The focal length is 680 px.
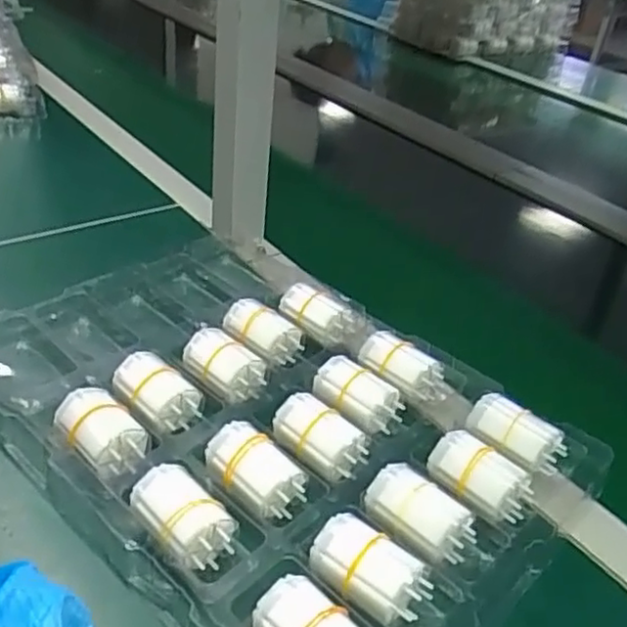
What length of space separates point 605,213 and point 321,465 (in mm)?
658

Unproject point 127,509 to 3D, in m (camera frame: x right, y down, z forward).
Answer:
(-0.109, 0.115, 0.401)

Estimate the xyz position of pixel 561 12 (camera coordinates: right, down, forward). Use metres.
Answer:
(0.646, -0.783, 1.773)

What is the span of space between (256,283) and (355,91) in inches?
27.39

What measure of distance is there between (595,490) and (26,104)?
0.89m

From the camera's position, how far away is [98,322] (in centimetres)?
58.8

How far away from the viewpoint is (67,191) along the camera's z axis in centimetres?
92.4

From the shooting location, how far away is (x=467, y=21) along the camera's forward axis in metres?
1.61

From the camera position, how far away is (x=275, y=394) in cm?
52.2

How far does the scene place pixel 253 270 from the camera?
26.48 inches

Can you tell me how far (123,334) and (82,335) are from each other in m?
0.03

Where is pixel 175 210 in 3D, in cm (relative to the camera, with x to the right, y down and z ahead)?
(-15.6, -11.6, 77.4)

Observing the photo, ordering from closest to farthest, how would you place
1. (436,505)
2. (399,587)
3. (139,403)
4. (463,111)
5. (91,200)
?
1. (399,587)
2. (436,505)
3. (139,403)
4. (91,200)
5. (463,111)

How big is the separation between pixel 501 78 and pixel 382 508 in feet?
5.16

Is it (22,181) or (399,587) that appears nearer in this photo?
(399,587)

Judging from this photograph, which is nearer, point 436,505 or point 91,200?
point 436,505

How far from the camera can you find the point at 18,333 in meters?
0.54

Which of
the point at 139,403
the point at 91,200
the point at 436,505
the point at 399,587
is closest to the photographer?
the point at 399,587

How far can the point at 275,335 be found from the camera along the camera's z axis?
53.2cm

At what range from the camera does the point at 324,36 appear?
86.11 inches

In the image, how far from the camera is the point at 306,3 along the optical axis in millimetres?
2183

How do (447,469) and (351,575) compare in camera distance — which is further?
(447,469)

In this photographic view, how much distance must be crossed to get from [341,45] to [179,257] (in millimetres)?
1768
